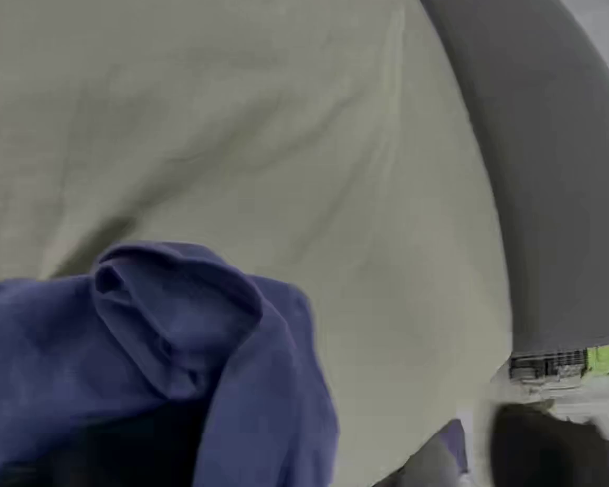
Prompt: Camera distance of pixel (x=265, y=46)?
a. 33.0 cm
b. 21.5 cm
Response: b. 21.5 cm

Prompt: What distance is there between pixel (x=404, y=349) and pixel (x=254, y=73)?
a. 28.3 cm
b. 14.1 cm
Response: a. 28.3 cm

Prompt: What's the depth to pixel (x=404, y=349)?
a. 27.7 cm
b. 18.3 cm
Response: a. 27.7 cm

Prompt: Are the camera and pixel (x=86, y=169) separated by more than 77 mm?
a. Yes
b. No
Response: a. Yes

